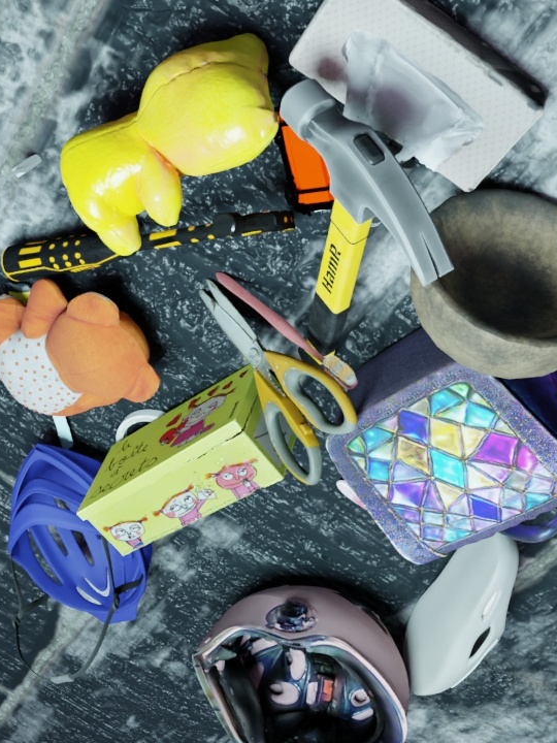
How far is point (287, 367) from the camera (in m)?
0.868
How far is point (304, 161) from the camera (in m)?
0.756
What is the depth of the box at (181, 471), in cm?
96.2
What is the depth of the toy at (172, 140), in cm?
75.5
